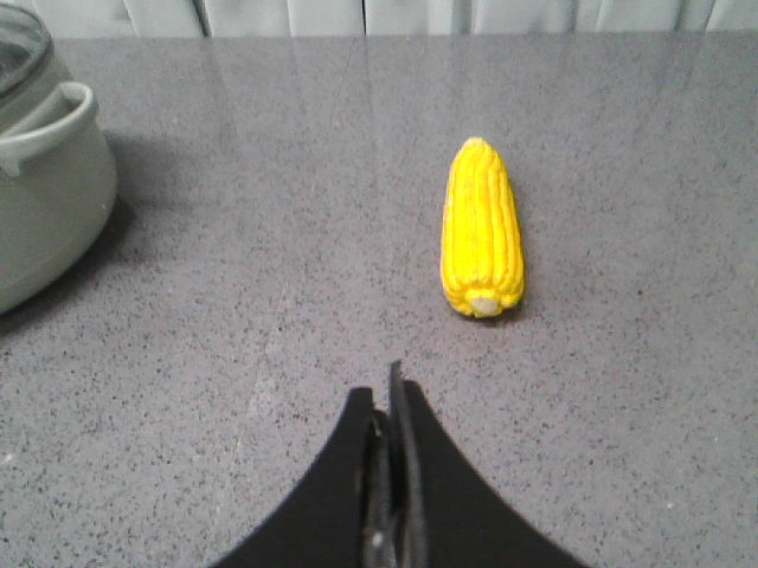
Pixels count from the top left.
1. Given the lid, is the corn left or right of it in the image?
right
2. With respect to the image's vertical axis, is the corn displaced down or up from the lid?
down
